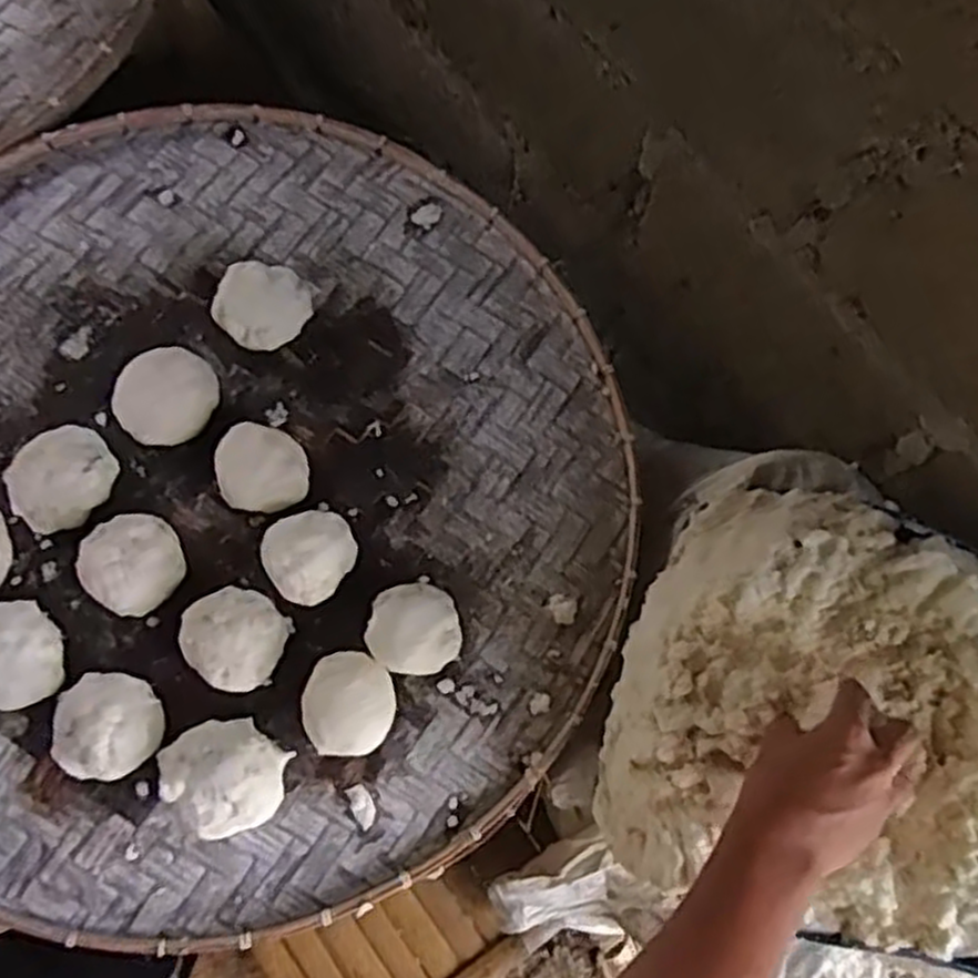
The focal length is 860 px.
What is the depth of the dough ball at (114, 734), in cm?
66.1
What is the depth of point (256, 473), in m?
0.702
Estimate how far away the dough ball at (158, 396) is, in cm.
73.4
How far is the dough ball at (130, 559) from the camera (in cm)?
69.0
